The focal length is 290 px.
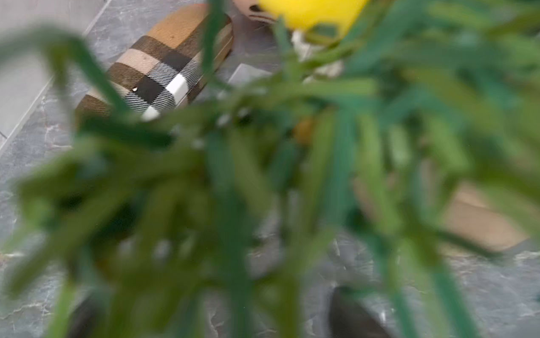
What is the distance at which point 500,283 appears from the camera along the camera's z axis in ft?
0.524

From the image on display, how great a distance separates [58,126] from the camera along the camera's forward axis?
212mm

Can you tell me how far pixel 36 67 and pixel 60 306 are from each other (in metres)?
0.333

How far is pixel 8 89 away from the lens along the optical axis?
0.868ft

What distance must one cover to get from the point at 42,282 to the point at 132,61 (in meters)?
0.148

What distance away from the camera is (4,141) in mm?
266

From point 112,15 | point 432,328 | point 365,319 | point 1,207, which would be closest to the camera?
point 365,319

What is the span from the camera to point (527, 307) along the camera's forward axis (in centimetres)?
15.5

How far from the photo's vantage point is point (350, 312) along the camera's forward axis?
0.098 m

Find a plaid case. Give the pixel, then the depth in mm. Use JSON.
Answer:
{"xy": [162, 64], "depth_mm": 197}

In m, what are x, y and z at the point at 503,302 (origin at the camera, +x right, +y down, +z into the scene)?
(0.102, 0.056, 0.155)

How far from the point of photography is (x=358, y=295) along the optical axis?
0.489 feet

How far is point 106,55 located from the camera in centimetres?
26.3

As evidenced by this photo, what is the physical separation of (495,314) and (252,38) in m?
0.239

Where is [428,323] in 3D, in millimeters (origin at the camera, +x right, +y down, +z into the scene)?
(69, 64, 149)

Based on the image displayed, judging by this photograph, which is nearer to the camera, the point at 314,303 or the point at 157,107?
the point at 314,303

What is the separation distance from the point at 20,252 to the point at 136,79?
13.0 cm

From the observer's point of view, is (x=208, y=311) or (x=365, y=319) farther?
(x=208, y=311)
